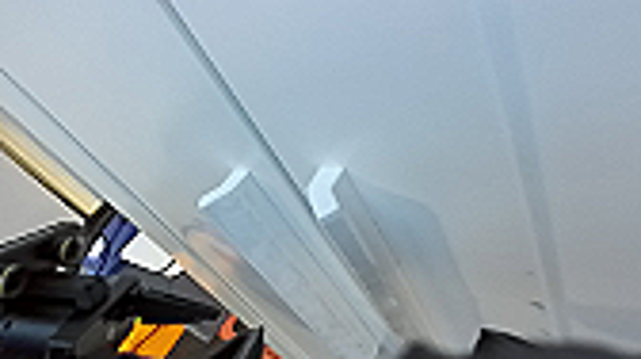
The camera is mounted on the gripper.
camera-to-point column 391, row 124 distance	11.5 cm
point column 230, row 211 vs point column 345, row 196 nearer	point column 345, row 196
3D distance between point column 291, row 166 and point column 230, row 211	5.2 cm
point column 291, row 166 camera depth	16.6 cm
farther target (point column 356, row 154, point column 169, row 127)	point column 169, row 127
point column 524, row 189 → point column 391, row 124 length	4.7 cm
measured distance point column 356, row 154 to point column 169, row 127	13.4 cm
